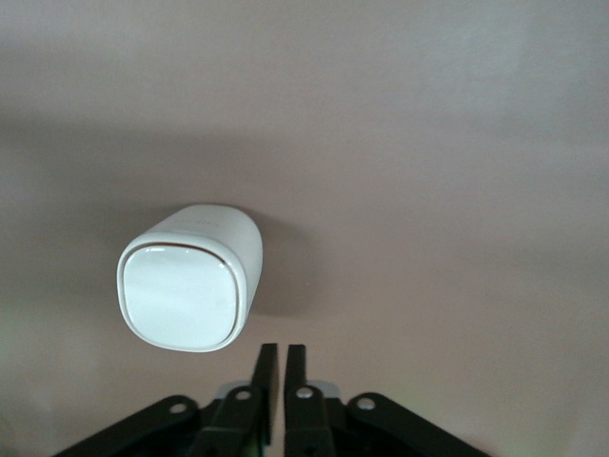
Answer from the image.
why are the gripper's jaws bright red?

they're not red, they're black

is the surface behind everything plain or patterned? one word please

plain

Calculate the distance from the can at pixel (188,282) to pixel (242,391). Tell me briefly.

Somewhere around 10.3 in.

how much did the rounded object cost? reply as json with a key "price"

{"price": "can't tell from the photo"}

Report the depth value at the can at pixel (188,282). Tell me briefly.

The camera is 13.9 in from the can at pixel (188,282).

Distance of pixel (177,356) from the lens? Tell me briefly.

Estimated at 22.1 in.

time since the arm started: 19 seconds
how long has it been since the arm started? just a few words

19 seconds

